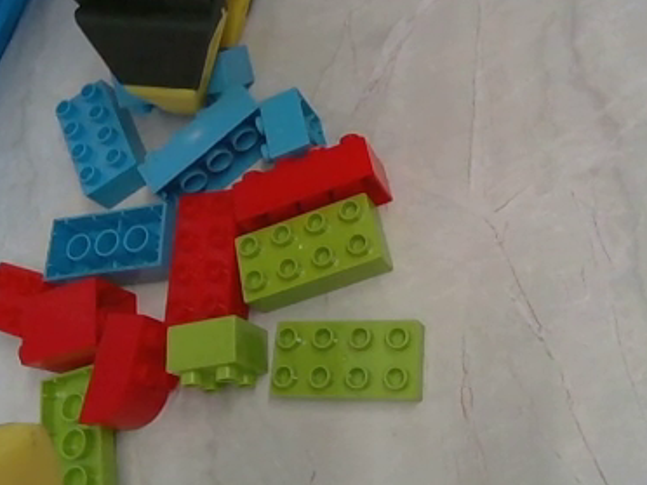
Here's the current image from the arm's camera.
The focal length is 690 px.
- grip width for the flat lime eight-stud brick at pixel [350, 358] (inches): 1.3
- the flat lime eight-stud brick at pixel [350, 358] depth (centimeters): 28.0
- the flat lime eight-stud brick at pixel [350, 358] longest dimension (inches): 2.5
